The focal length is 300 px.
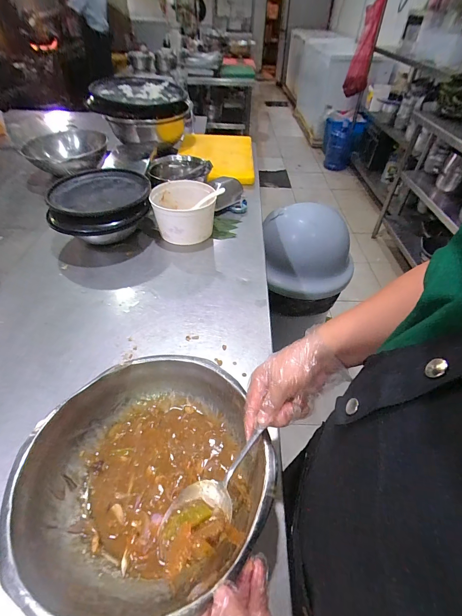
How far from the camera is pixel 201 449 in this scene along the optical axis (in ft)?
1.38

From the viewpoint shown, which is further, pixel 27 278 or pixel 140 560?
pixel 27 278

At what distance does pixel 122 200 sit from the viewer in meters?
0.76

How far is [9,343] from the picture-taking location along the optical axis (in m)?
0.57

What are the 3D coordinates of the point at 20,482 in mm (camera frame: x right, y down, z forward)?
(-239, 198, 338)

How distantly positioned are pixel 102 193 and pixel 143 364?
572mm

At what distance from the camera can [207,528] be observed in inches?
11.17

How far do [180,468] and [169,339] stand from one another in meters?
0.24

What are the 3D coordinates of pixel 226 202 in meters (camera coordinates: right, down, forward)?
(-0.014, -0.339, 0.959)

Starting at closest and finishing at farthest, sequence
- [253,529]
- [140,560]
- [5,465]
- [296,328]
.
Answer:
1. [253,529]
2. [140,560]
3. [5,465]
4. [296,328]

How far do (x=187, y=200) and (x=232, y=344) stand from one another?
52.8 cm

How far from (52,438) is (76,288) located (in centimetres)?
37.7

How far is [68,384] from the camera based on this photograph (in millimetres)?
498

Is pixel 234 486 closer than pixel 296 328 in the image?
Yes

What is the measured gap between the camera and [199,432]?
1.433ft

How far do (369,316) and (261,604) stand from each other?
31.6 centimetres

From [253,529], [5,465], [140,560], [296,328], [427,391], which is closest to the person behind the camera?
[427,391]

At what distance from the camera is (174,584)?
11.94 inches

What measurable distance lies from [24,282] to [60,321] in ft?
0.59

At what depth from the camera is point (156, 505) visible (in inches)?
14.62

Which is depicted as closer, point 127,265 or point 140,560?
point 140,560

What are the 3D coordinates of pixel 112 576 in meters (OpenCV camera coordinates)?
(-0.128, 0.291, 0.323)

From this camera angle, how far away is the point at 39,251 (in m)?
0.78
